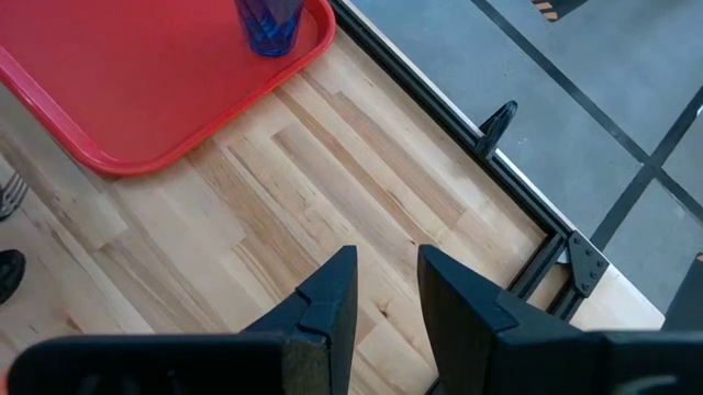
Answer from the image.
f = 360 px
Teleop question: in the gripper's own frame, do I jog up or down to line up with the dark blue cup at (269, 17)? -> Up.
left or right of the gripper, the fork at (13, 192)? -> Left.
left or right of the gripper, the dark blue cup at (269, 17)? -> Left.
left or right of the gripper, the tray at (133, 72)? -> Left.
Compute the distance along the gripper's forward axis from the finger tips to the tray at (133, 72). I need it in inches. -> 14 inches.
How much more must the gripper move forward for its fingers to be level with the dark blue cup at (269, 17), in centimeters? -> 34 centimeters.
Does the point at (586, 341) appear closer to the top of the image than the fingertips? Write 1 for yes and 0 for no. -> 0.
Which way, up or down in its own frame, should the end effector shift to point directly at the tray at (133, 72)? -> Up.
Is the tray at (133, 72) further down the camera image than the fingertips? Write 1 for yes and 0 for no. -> 0.
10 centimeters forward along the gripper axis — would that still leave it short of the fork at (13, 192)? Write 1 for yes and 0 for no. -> 1
